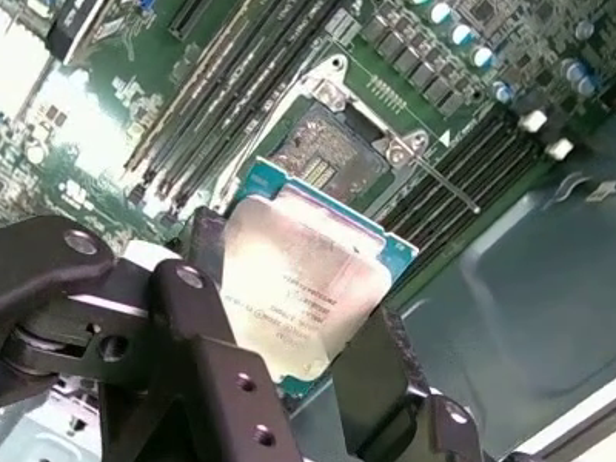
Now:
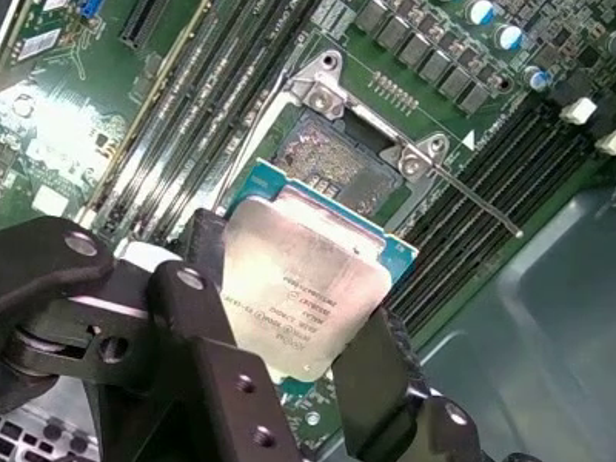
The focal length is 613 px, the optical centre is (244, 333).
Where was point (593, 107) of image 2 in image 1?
[544, 118]
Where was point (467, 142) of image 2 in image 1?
[443, 139]
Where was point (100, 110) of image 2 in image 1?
[143, 87]
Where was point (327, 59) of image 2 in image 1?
[335, 61]
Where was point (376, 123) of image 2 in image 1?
[371, 118]
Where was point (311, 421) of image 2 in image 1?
hidden
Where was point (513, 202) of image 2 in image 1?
[478, 192]
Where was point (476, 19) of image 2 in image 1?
[457, 40]
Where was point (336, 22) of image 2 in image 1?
[345, 32]
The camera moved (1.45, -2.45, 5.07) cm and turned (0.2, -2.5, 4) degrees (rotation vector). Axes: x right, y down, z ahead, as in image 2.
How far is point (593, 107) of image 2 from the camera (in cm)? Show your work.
Match in image 1: (544, 118)
Lens distortion: small
Without the rotation = (544, 118) rotated by (-0.2, 2.5, -4) degrees = (561, 94)
Parallax in x = 561 - 593 = -32 px
Pixels from centre = 561 - 244 = 317 px
Depth = (focal length * move right - pixels from centre * move ahead) / parallax = (613 * 1.45 - 317 * 5.07) / (-32) = (888.85 - 1607.19) / (-32) = -718.34 / (-32) = 22.4 cm
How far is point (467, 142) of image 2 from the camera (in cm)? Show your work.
Match in image 1: (443, 139)
Lens distortion: small
Without the rotation = (443, 139) rotated by (-0.2, 2.5, -4) degrees = (458, 124)
Parallax in y = 124 - 142 = -18 px
Pixels from centre = 124 - 333 = -209 px
Depth = (focal length * move down - pixels from centre * move ahead) / parallax = (613 * (-2.45) - (-209) * 5.07) / (-18) = (-1501.85 - (-1059.63)) / (-18) = -442.22 / (-18) = 24.6 cm
